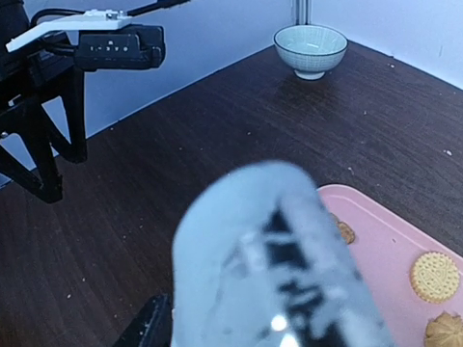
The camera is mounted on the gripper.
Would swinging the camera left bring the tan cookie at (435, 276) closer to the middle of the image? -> No
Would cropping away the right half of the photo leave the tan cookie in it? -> No
